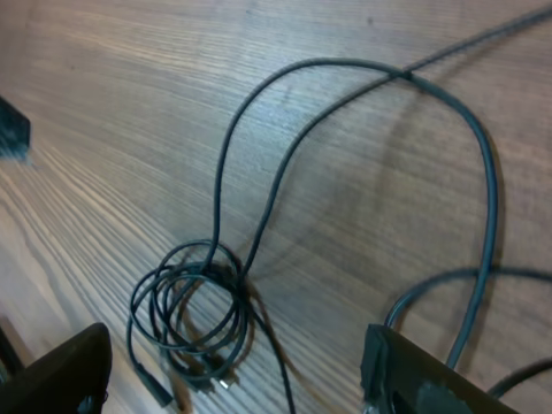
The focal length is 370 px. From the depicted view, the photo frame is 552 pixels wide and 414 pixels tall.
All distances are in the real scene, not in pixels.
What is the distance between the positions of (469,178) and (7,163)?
52.8 centimetres

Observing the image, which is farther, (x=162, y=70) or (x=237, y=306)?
(x=162, y=70)

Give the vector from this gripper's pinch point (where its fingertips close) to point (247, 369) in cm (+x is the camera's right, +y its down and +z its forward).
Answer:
(-1.0, 7.2, 14.9)

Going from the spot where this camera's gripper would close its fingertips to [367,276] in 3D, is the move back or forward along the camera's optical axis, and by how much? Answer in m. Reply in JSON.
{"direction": "forward", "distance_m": 0.119}

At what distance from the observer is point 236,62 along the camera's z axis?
282mm

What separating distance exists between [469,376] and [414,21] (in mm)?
190

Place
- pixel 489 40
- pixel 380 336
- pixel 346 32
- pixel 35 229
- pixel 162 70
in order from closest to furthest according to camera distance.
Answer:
pixel 380 336 → pixel 489 40 → pixel 346 32 → pixel 162 70 → pixel 35 229

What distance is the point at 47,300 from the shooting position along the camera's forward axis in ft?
1.222

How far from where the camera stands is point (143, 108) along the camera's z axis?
332 mm

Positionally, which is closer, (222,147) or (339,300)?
(339,300)

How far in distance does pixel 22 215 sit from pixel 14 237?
3.1 centimetres

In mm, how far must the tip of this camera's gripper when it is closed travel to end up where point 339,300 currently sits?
134

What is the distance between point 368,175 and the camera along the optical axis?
0.221 m

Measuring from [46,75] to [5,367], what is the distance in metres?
0.340

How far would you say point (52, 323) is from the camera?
36.4 cm

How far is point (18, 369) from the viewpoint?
14.88 inches

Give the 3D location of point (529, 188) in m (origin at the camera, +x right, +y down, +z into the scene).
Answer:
(0.117, -0.009, 0.182)

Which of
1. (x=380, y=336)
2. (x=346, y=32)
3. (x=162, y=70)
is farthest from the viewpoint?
(x=162, y=70)

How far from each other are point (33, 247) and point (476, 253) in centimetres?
43.0

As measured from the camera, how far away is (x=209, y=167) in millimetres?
282

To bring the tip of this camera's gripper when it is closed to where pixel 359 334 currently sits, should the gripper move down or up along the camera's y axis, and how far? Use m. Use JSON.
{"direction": "down", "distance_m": 0.036}

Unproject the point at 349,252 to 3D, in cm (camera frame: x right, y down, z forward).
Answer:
(4.2, 2.6, 22.1)

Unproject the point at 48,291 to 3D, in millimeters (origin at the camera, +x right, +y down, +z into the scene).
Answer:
(-241, 90, 373)

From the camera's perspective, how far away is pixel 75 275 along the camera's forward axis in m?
0.353

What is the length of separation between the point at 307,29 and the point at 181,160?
0.136m

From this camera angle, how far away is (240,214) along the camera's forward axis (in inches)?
10.32

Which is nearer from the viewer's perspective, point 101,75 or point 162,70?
point 162,70
